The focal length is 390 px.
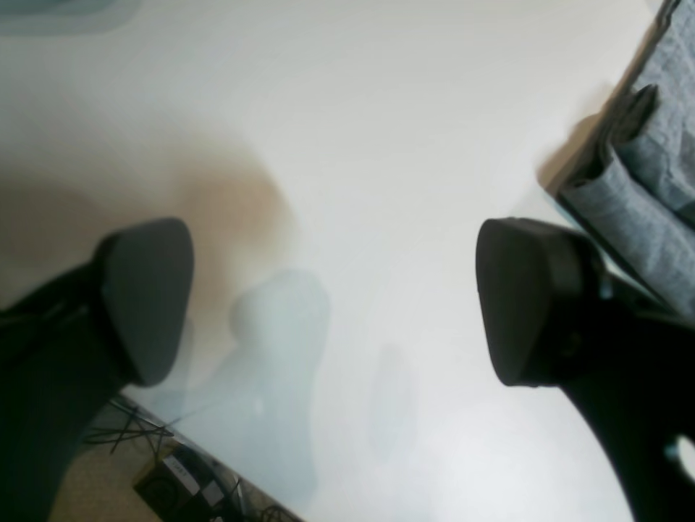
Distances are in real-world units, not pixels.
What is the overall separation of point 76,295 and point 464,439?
0.539 feet

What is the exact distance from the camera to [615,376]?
64mm

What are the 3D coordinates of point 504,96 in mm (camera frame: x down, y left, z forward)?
(-95, -90, 228)

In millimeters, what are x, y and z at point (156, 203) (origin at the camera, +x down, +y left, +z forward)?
(-25, 83, 170)

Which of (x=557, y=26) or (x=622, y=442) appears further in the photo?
(x=557, y=26)

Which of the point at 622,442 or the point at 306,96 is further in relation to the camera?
the point at 306,96

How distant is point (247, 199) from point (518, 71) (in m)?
0.179

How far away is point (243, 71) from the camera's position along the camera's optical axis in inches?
7.69

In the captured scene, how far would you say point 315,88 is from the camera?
202mm

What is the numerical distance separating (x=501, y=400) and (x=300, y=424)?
94 mm

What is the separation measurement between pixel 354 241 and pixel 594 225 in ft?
0.446

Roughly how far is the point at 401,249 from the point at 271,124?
0.288 ft

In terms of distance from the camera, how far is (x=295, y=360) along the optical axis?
0.167 m

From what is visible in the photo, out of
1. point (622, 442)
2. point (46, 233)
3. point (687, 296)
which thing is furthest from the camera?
point (687, 296)

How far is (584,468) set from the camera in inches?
7.24

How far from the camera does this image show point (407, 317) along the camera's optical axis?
183 mm

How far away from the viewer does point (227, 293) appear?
0.168 metres

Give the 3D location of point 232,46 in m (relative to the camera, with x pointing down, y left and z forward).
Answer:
(-0.108, 0.058, 0.197)

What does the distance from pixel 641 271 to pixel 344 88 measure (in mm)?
192

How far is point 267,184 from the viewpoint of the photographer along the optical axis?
0.603ft

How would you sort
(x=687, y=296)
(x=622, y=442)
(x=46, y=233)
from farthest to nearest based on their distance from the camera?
(x=687, y=296), (x=46, y=233), (x=622, y=442)

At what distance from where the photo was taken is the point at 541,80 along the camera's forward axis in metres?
0.238

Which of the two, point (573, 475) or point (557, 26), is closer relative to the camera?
point (573, 475)
